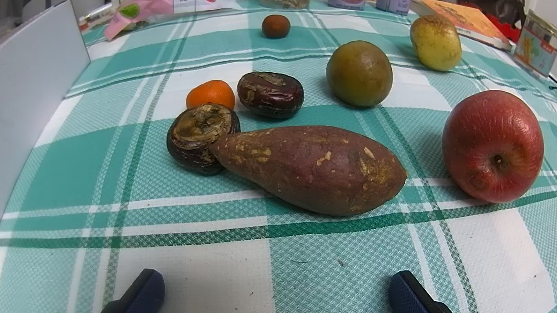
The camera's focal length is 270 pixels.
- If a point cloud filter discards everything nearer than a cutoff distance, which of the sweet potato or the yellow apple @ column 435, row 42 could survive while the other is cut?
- the yellow apple
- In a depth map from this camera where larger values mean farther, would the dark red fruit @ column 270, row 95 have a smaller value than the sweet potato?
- no
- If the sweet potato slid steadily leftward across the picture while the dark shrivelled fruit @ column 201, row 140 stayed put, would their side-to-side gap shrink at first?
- yes
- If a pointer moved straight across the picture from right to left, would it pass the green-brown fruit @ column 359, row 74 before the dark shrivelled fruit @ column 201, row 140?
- yes
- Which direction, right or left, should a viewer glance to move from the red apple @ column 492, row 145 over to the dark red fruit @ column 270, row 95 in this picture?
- left
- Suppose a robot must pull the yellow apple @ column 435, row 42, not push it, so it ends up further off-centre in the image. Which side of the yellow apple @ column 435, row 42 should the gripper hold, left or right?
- right
